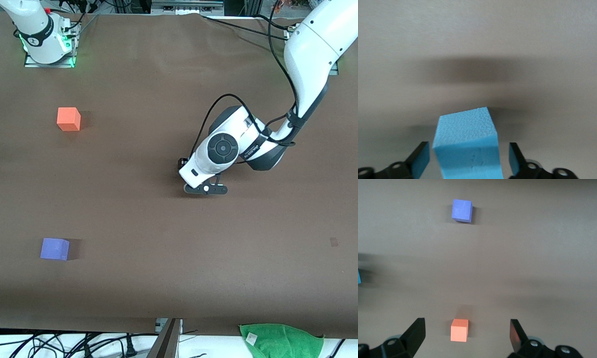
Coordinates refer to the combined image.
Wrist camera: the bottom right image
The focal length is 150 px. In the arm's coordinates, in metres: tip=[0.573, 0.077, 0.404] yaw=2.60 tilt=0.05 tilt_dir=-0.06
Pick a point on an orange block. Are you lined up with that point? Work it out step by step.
Orange block: at (459, 330)
Where the gripper would land: (478, 270)
Gap right in the image ≈ -0.078 m
Gap up in the image ≈ -0.224 m
Image right, in the arm's axes = (cos(yaw), sin(yaw)) = (cos(2.60), sin(2.60)) = (-0.857, 0.516)
Image up, in the arm's axes = (-sin(yaw), cos(yaw)) = (-0.516, -0.857)
Move = gap right × image right + gap up × image up = -0.078 × (-0.857, 0.516) + (-0.224) × (-0.516, -0.857) = (0.182, 0.152) m
New position = tip + move = (0.573, 0.077) + (0.182, 0.152) = (0.755, 0.229) m
Length of the move = √(0.182² + 0.152²) = 0.237 m
Lined up (within 0.02 m)? 0.237 ≥ 0.02, so no
